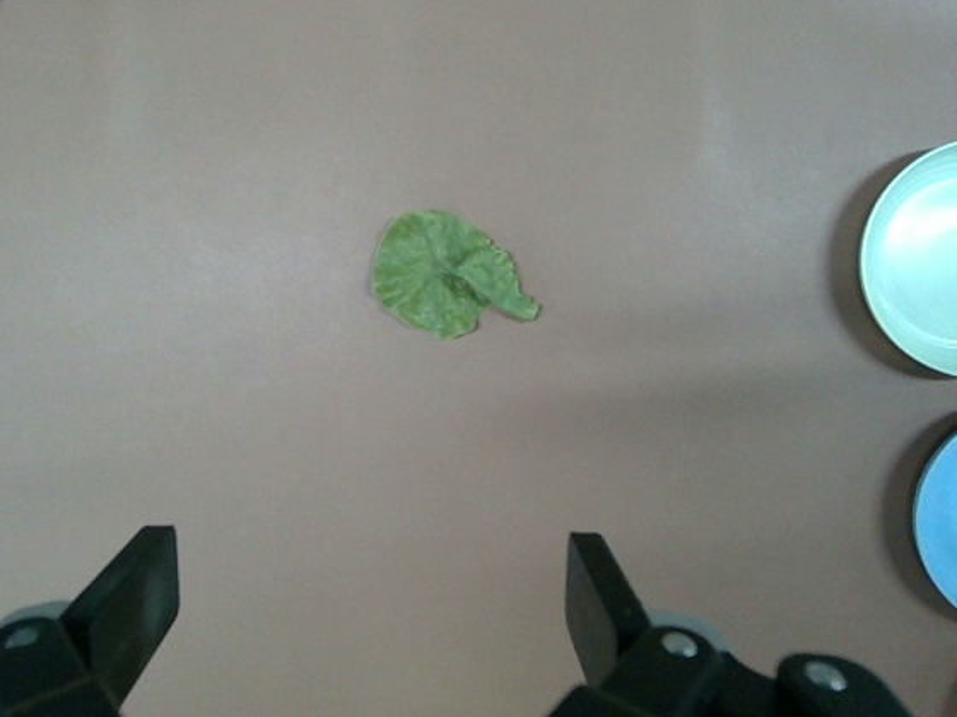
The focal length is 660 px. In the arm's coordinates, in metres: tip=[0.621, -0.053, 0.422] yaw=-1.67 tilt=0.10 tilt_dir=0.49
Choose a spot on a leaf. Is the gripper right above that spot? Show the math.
Leaf: pixel (438, 272)
Spot straight below the gripper: (432, 384)
Offset right in the image ≈ 0.007 m
Offset up in the image ≈ 0.097 m
Image right, in the arm's axes = (cos(yaw), sin(yaw)) = (cos(-1.67), sin(-1.67)) = (-0.099, -0.995)
Image up, in the arm's axes = (-sin(yaw), cos(yaw)) = (0.995, -0.099)
Move = offset right × image right + offset up × image up = 0.007 × (-0.099, -0.995) + 0.097 × (0.995, -0.099) = (0.096, -0.017) m
Goal = tip + move = (0.621, -0.053) + (0.096, -0.017) = (0.717, -0.070) m
Distance to move = √(0.096² + (-0.017)²) = 0.097 m
Lined up (within 0.02 m)? 0.097 ≥ 0.02, so no
